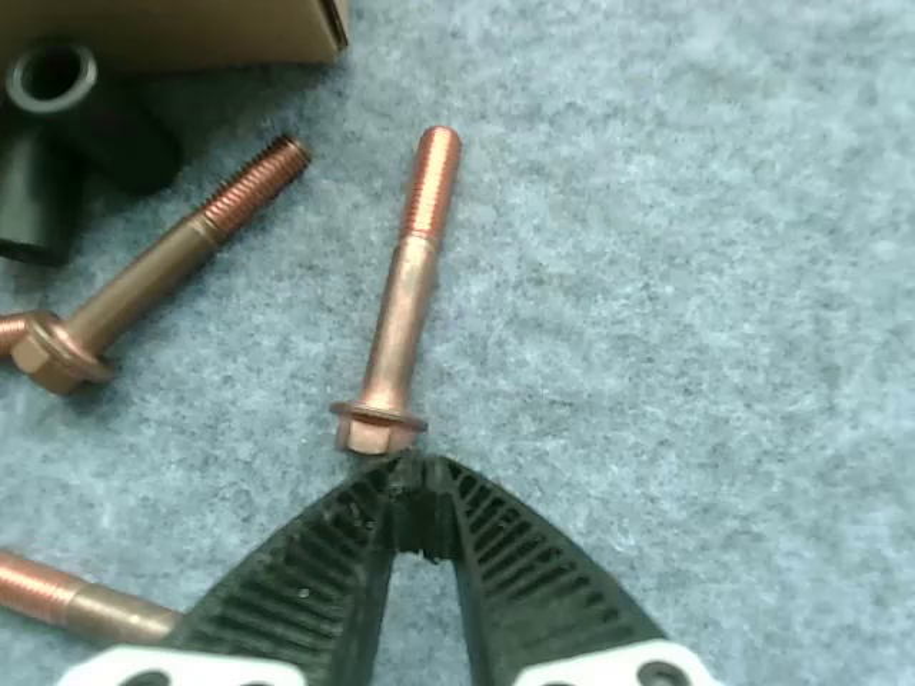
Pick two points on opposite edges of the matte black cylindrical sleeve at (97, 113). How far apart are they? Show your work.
Physical span ≈ 1.6 cm
Endpoints: (72, 147), (121, 83)
Span in the image = √((121 - 72)² + (147 - 83)²) = 81 px
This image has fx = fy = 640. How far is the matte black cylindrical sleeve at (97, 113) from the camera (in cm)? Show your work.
Depth = focal length × physical span / span in the image = 640 × 1.6 / 81 = 12.6 cm
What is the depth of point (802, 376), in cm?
13.8
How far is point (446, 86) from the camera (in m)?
0.152
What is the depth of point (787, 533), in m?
0.133
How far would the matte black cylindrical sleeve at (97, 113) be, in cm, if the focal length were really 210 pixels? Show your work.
Depth = focal length × physical span / span in the image = 210 × 1.6 / 81 = 4.1 cm
